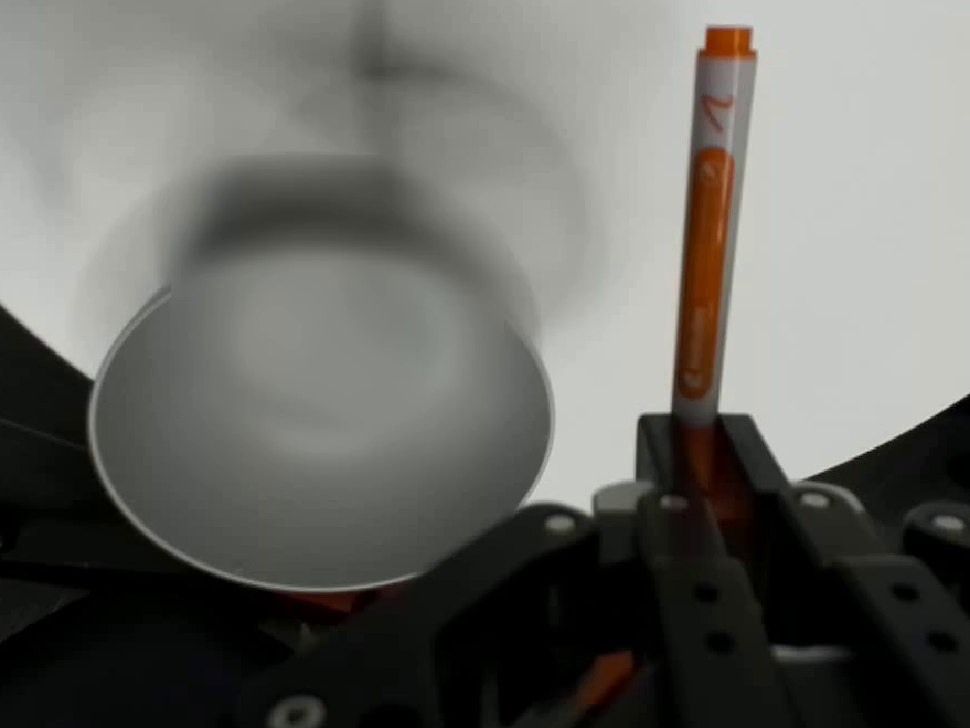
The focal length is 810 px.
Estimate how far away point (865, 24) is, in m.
0.326
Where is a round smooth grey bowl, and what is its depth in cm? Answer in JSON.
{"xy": [322, 394], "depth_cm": 37.3}
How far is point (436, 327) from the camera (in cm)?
36.2
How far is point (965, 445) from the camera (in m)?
1.680
